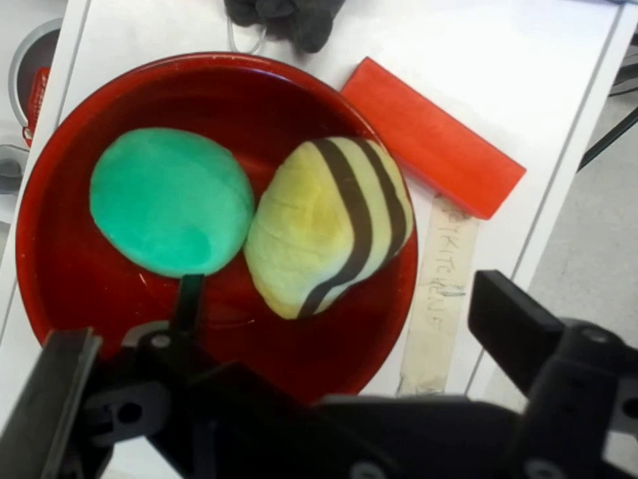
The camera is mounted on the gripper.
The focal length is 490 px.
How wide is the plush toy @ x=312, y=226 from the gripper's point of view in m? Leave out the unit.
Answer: 0.051
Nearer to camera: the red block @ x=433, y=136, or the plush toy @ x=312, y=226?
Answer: plush toy
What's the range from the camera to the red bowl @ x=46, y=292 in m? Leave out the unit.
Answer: 0.193
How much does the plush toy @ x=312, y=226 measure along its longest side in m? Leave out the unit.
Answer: 0.071
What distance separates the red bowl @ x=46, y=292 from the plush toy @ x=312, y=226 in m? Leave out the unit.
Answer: 0.109
